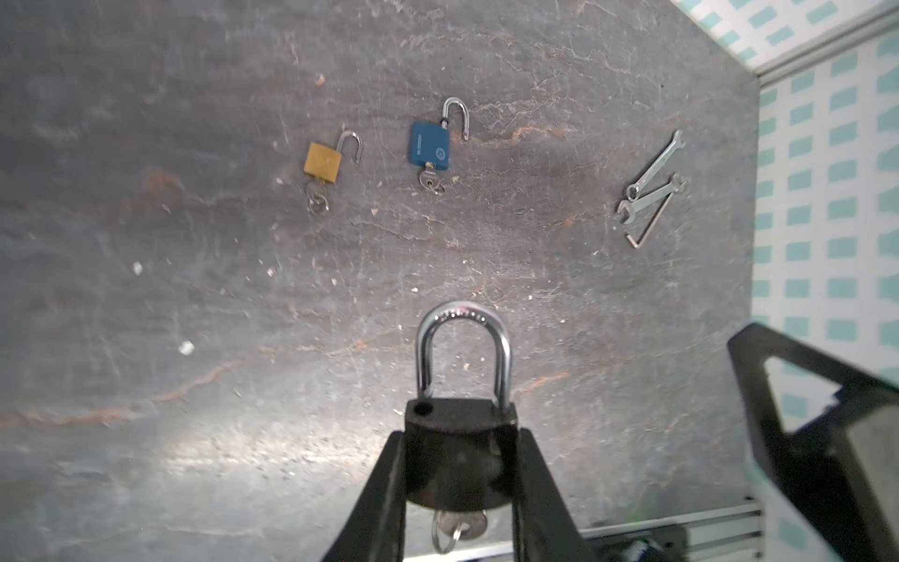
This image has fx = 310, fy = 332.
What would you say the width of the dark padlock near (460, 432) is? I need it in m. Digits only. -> 0.031
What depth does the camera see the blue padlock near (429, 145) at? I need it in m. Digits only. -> 0.293
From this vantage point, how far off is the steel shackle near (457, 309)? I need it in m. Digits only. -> 0.097
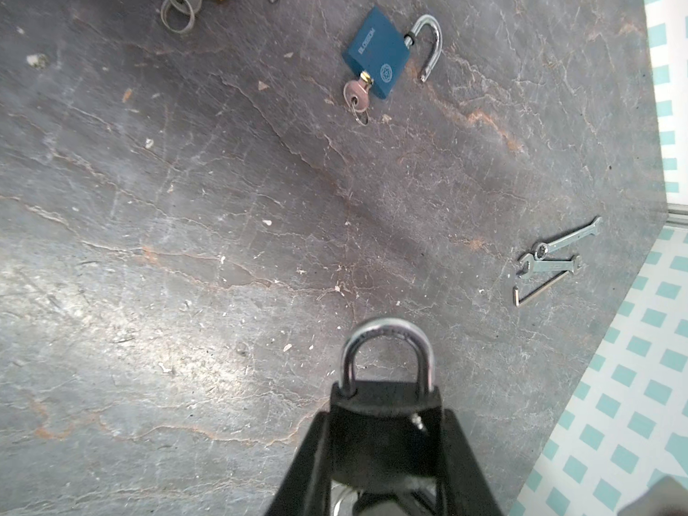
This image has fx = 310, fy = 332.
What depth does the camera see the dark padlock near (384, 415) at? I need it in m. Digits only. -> 0.082
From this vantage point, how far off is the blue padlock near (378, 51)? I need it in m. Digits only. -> 0.202
